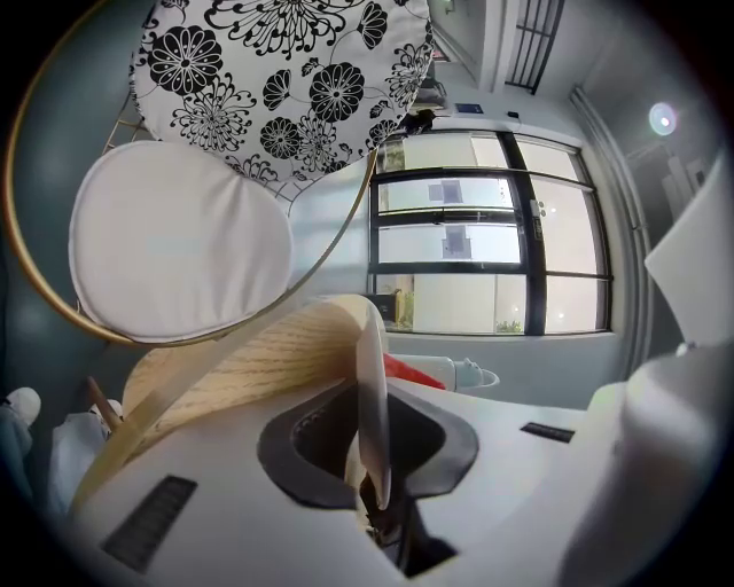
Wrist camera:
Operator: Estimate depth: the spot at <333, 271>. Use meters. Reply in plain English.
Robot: Depth: 2.0 meters.
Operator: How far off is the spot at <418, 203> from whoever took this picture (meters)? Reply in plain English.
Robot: The camera is 2.5 meters from the spot at <418, 203>.
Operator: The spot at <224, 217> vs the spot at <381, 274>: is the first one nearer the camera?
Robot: yes
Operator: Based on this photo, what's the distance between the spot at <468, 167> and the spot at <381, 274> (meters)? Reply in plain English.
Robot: 2.3 meters
